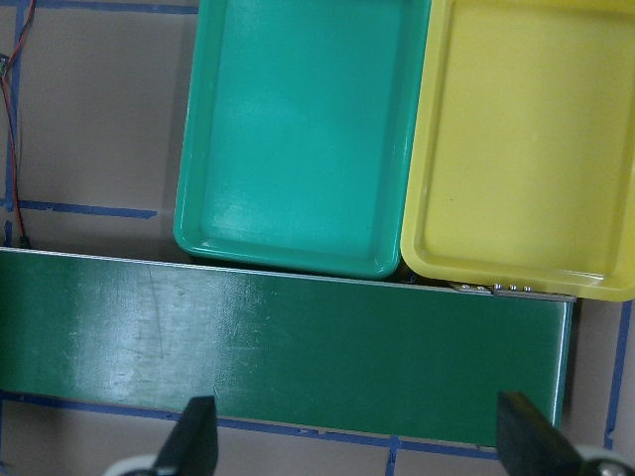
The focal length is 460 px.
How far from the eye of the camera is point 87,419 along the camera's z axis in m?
0.558

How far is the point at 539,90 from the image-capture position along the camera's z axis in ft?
1.663

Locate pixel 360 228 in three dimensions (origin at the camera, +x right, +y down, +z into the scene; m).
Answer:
(0.047, -0.011, 0.525)

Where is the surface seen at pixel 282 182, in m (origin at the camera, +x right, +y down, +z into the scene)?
(-0.043, -0.063, 0.528)

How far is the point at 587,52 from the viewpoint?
50.2cm

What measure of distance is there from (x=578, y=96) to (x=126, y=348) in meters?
0.553

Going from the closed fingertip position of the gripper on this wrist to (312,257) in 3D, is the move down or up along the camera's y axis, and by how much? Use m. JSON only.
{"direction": "up", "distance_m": 0.036}

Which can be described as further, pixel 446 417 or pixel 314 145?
pixel 314 145

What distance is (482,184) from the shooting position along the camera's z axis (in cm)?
51.4

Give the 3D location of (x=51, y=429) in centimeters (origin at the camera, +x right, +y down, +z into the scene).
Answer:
(-32.9, 23.5, 56.2)

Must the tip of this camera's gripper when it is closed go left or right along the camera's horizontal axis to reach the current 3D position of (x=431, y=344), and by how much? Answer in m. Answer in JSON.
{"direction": "right", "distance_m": 0.098}

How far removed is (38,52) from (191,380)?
0.428 m

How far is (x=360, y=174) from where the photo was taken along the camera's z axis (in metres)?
0.522

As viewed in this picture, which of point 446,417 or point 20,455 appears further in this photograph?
point 20,455

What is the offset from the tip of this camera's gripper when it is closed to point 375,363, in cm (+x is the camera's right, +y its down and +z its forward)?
(4.4, 6.7, 29.8)

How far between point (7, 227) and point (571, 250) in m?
0.661

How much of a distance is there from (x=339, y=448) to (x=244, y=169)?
34.3cm

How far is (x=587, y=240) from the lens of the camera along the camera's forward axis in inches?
20.02

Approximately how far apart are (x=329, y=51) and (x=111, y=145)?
278 millimetres

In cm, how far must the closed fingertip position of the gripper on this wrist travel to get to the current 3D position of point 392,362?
31.0

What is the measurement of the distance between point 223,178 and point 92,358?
0.778 ft

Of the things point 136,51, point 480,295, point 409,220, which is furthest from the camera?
point 136,51

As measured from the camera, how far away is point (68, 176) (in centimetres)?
55.1

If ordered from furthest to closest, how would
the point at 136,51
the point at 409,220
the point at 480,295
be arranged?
the point at 136,51, the point at 409,220, the point at 480,295

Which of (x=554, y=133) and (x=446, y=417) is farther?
(x=554, y=133)

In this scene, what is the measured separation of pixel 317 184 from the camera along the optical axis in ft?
1.725

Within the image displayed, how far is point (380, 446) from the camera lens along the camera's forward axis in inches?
21.03
